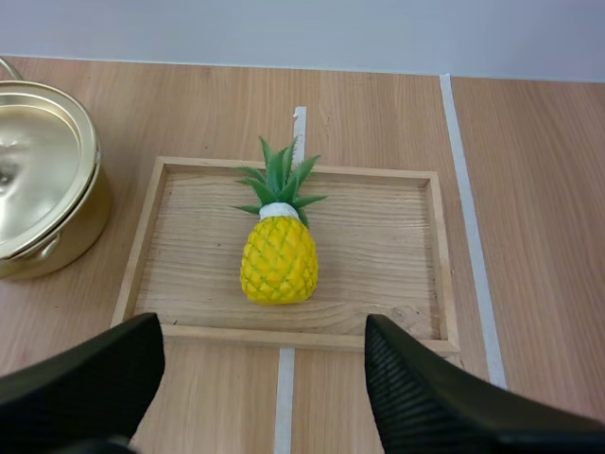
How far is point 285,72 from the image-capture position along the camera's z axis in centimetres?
42.0

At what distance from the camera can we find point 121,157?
0.367 m

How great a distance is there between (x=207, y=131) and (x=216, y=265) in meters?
0.153

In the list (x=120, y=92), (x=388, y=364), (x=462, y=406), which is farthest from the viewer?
(x=120, y=92)

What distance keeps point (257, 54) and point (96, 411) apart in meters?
0.405

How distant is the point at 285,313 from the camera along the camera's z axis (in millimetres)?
295

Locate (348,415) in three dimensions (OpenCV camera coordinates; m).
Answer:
(0.032, 0.138, 0.271)

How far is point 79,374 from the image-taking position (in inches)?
3.00

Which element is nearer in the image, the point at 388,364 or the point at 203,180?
the point at 388,364

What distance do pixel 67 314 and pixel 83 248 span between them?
0.183ft

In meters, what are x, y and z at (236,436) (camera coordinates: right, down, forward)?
(-0.049, 0.150, 0.264)

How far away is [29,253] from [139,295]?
81 millimetres

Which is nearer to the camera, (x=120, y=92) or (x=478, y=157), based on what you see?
(x=478, y=157)

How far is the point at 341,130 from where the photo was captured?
385mm

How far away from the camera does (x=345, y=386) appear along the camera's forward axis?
280mm

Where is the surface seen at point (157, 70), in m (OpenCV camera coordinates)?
(-0.170, -0.184, 0.418)

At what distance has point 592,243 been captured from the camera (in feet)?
1.101

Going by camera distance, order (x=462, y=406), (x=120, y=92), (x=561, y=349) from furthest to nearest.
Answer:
(x=120, y=92), (x=561, y=349), (x=462, y=406)

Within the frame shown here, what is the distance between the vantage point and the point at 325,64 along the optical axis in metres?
0.419

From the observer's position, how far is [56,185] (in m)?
0.270

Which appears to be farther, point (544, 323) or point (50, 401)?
point (544, 323)

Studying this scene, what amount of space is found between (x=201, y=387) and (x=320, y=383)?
0.091 meters

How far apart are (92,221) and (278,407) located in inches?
8.33
